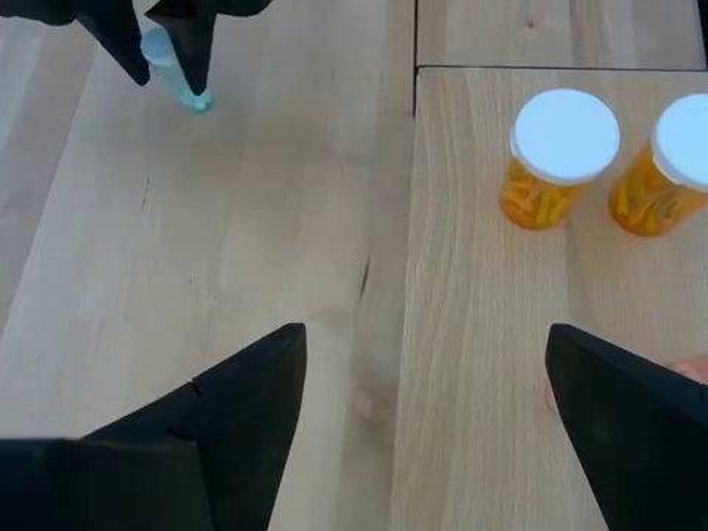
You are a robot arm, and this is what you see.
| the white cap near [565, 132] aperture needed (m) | 0.045 |
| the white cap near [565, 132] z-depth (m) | 0.207 |
